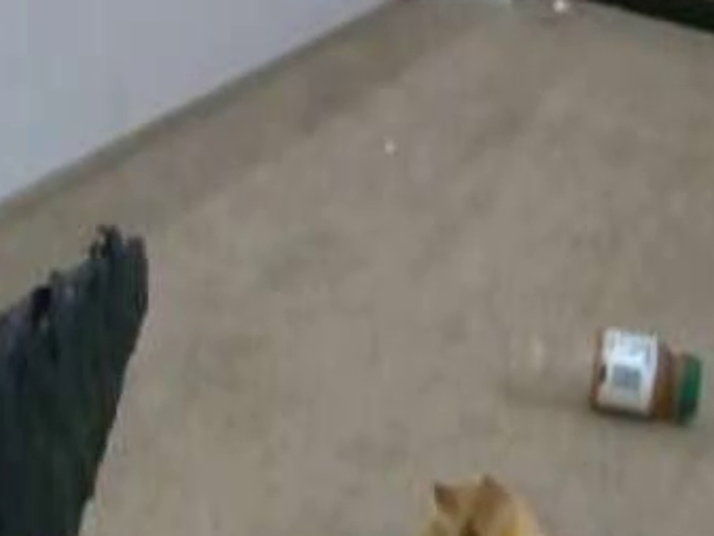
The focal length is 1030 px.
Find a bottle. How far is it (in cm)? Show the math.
Position in the image: (630, 378)
Opposite edges: (594, 368), (703, 386)
Size in pixels = sqrt((703 - 594)^2 + (386 - 368)^2) = 110 px
Real size: about 9.4 cm
Distance = focal length * real size / size in pixels = 1030 * 9.4 / 110 = 88.0 cm
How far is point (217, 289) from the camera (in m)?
1.010
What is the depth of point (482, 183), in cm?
125.4
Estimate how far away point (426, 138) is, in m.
1.339
